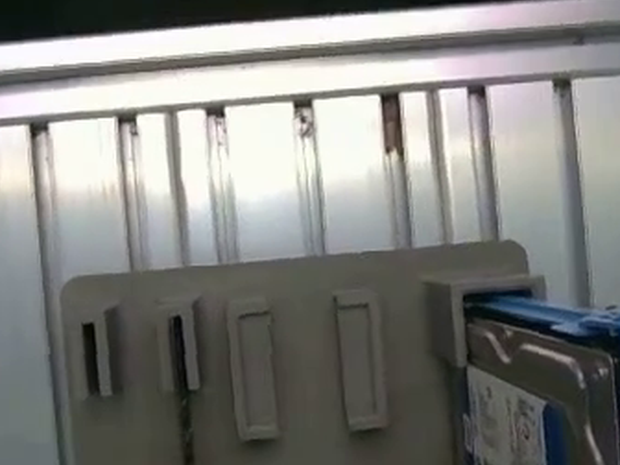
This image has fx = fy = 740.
Do you see a grey holder plate anywhere? True or false?
true
